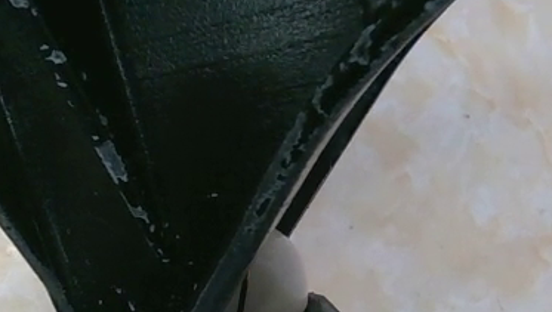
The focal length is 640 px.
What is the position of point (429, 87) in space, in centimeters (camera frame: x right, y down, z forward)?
(8.2, -3.6, 35.9)

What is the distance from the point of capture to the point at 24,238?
9.6cm

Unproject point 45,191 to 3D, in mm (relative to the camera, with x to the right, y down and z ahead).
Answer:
(-35, 5, 95)

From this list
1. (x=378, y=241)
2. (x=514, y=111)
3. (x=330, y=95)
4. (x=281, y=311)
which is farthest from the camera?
(x=514, y=111)

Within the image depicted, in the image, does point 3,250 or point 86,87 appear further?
point 3,250

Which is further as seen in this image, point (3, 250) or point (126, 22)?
point (3, 250)

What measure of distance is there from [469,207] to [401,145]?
5.0 cm

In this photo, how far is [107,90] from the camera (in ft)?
0.28

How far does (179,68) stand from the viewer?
0.275ft

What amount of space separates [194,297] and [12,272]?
0.23 m

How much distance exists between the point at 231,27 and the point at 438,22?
1.013ft

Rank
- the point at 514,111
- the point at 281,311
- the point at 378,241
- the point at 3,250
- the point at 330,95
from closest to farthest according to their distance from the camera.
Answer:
the point at 330,95 → the point at 281,311 → the point at 3,250 → the point at 378,241 → the point at 514,111

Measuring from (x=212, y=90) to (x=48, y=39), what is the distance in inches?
0.86

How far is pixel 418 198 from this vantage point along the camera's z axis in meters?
0.34

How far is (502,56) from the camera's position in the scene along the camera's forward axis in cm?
37.3

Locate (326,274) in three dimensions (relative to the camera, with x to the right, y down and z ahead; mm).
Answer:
(25, 60, 325)

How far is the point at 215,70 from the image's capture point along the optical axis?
8.3 centimetres

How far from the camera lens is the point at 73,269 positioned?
100 mm

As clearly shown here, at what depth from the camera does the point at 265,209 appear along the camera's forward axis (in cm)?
8.8

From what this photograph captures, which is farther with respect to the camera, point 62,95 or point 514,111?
point 514,111

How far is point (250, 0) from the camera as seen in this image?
7.8cm

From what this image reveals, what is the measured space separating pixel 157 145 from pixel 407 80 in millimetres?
284

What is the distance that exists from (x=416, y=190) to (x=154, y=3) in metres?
0.28
